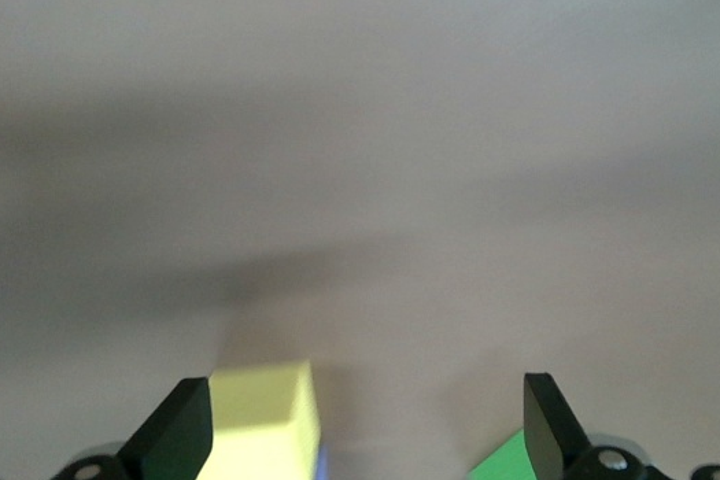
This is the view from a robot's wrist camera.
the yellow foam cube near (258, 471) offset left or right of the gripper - Left by 6.7 centimetres.
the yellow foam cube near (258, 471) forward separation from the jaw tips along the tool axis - 11.2 centimetres.
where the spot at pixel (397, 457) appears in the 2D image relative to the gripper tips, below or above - Below.
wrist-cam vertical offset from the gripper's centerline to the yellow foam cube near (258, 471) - Down by 10.6 centimetres.
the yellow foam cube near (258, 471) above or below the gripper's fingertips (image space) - Below.
